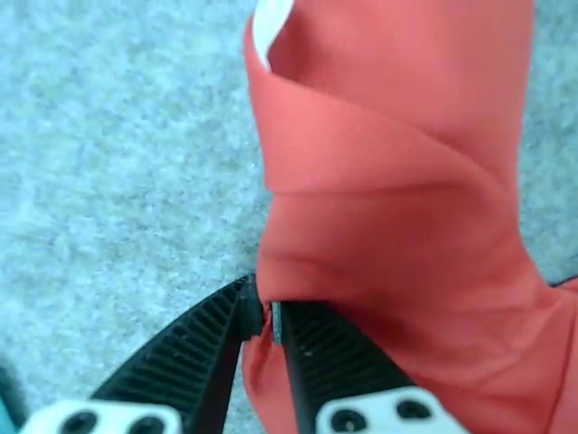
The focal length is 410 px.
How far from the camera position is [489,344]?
11.7 centimetres

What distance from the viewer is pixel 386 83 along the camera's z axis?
0.091 meters

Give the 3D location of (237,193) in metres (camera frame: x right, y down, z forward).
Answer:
(-0.011, -0.005, 0.107)

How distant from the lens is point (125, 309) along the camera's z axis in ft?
0.402

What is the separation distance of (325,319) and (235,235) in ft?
0.106

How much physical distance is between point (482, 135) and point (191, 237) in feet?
0.251

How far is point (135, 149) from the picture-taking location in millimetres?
102

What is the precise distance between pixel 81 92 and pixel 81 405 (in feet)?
0.220

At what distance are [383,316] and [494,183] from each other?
4.6cm

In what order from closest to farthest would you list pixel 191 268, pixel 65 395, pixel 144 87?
1. pixel 144 87
2. pixel 191 268
3. pixel 65 395

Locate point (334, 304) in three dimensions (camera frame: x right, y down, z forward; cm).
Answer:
(1.5, 2.5, 11.3)

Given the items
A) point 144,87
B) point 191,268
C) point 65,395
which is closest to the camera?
point 144,87

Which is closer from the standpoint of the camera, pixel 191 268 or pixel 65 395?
pixel 191 268

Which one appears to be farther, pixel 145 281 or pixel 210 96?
pixel 145 281

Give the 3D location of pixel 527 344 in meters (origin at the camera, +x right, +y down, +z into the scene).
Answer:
(0.070, 0.037, 0.116)

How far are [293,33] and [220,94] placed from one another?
2.1 cm

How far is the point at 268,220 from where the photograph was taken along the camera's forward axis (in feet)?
0.354

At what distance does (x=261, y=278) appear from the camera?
0.111m

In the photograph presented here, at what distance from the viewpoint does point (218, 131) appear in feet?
0.328

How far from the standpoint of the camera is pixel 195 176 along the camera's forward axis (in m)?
0.105

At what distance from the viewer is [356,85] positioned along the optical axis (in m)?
0.092

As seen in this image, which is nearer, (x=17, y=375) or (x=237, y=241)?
(x=237, y=241)
